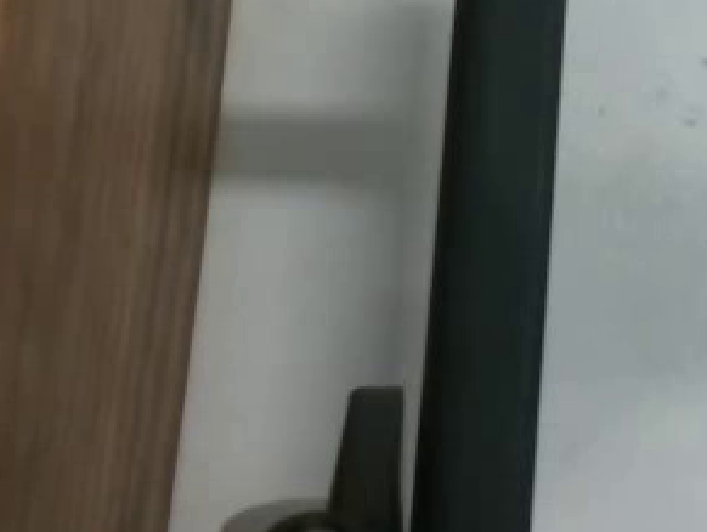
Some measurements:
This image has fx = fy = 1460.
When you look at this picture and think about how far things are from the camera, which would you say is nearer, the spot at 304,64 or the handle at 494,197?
handle at 494,197
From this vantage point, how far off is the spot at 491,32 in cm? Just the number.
18.0
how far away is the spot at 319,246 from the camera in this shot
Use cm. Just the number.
26.9
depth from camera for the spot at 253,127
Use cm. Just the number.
27.4
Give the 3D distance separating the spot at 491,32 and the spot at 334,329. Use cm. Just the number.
9.8
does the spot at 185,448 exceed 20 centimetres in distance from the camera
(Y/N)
Y
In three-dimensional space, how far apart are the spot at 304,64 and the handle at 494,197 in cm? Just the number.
10.7
